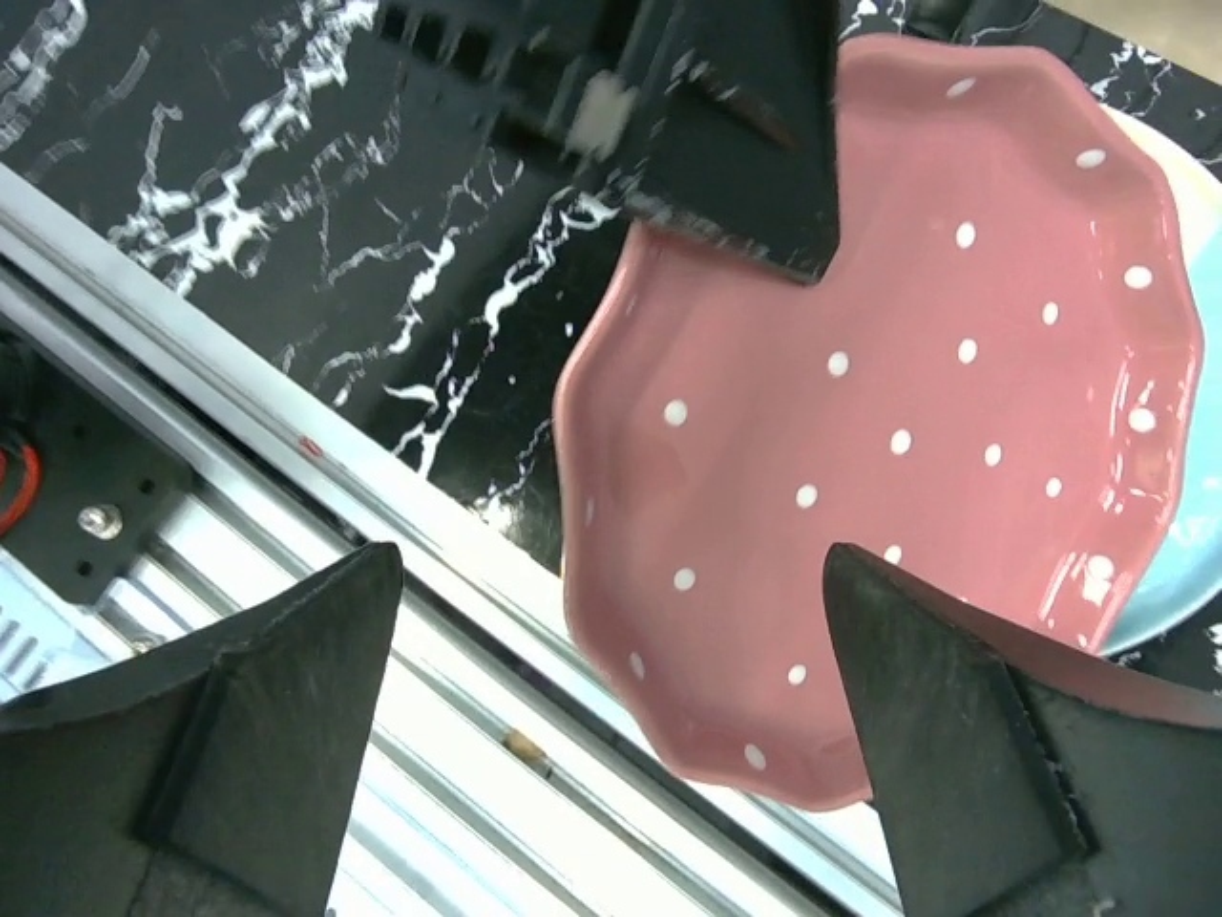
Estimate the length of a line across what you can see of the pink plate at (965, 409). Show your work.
Actual size ≈ 18.8 cm
Edge pixels: (599, 667), (1165, 180)
Size in the image = √((1165 - 599)² + (667 - 180)²) = 747 px
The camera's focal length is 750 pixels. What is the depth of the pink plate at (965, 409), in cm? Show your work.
Distance from the camera = focal length × actual size / size in the image = 750 × 18.8 / 747 = 18.9 cm
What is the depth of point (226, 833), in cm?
8.4
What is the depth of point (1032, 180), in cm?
19.4
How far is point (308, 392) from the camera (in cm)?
30.5
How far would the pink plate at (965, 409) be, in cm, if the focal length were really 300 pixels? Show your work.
Distance from the camera = focal length × actual size / size in the image = 300 × 18.8 / 747 = 7.6 cm
